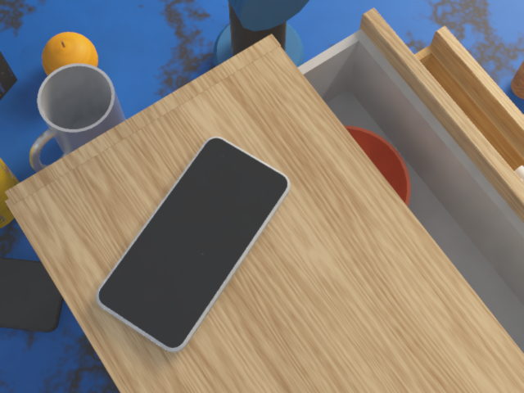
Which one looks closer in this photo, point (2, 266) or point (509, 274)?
point (509, 274)

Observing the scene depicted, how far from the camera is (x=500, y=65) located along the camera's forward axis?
912 mm

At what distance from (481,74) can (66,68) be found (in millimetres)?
409

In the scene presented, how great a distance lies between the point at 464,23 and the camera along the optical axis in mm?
931

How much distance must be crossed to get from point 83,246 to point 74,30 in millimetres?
440

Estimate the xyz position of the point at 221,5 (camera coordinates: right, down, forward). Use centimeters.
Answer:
(-4.8, -22.8, 94.0)

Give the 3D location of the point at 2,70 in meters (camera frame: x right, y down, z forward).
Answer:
(-0.285, -0.139, 0.868)

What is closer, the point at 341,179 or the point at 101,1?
the point at 341,179

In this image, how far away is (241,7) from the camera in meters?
0.711

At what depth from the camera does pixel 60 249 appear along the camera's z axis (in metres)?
0.565

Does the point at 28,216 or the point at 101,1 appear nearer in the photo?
the point at 28,216

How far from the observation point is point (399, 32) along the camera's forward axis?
3.042ft

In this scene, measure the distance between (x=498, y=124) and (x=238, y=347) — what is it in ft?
1.255

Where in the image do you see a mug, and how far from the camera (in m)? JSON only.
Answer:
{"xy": [75, 109], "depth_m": 0.862}

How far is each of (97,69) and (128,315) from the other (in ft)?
1.085

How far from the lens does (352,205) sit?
22.67 inches

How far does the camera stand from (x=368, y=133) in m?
0.681

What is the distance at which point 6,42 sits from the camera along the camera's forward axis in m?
0.923
